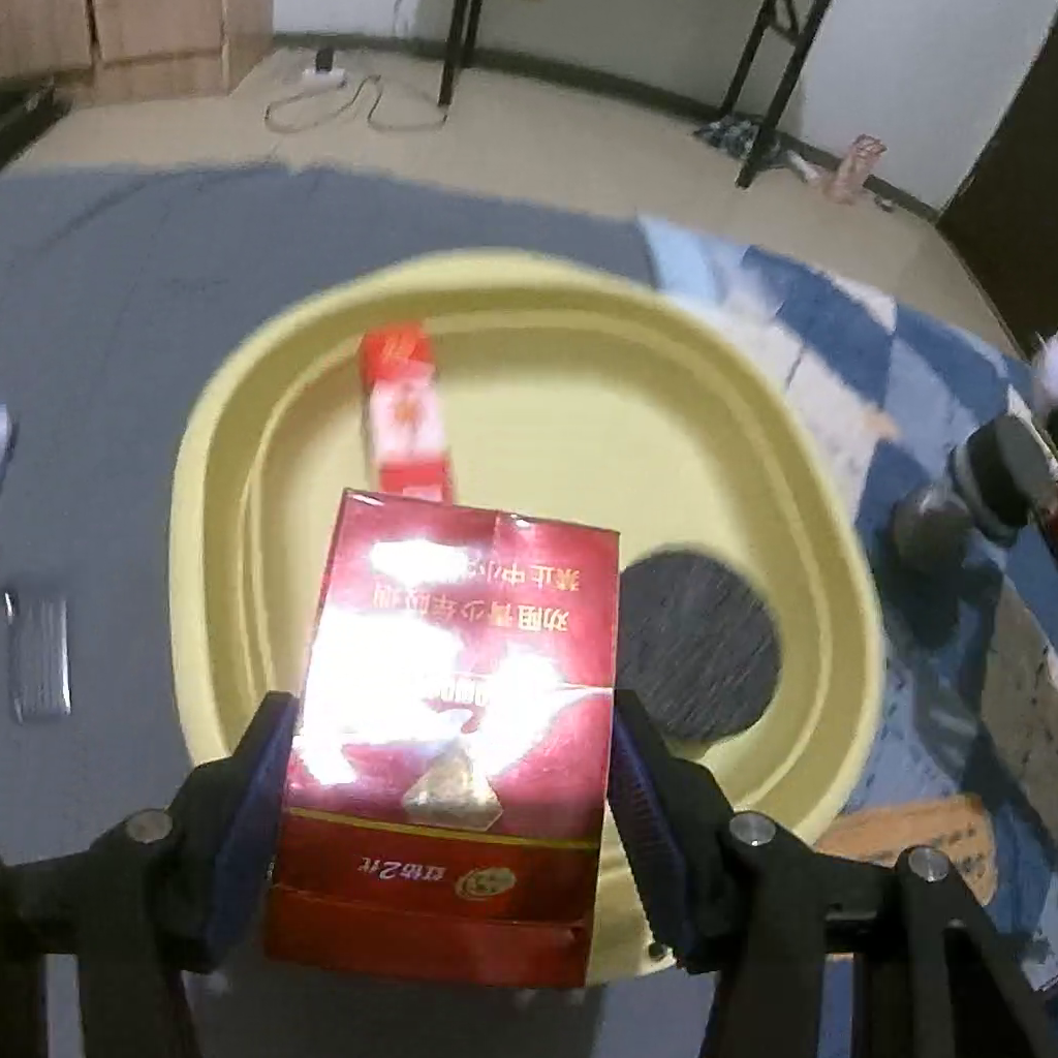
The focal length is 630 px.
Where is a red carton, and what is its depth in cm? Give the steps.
Position in the image: (449, 751)
Edge pixels: (299, 722), (606, 765)
Size in the image = sqrt((606 - 299)^2 + (765 - 722)^2) = 310 px
Physical size: about 5.2 cm
Distance = focal length * physical size / size in the image = 630 * 5.2 / 310 = 10.6 cm
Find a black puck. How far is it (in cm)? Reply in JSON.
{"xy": [696, 635], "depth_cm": 17.1}
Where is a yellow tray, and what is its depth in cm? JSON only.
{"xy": [587, 402], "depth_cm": 26.1}
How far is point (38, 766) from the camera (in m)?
0.173
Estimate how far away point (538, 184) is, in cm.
117.6
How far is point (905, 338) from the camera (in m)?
0.325
